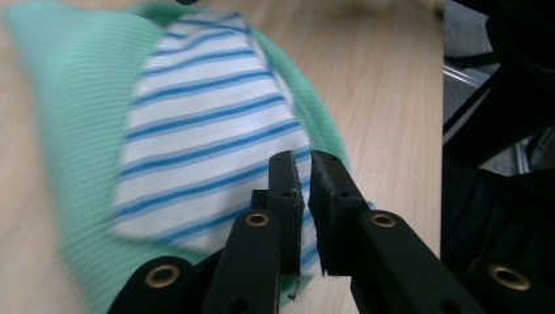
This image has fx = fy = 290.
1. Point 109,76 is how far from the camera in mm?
about 131 millimetres
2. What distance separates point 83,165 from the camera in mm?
about 107 millimetres
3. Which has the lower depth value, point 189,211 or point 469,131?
point 189,211
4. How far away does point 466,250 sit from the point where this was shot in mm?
about 259 millimetres
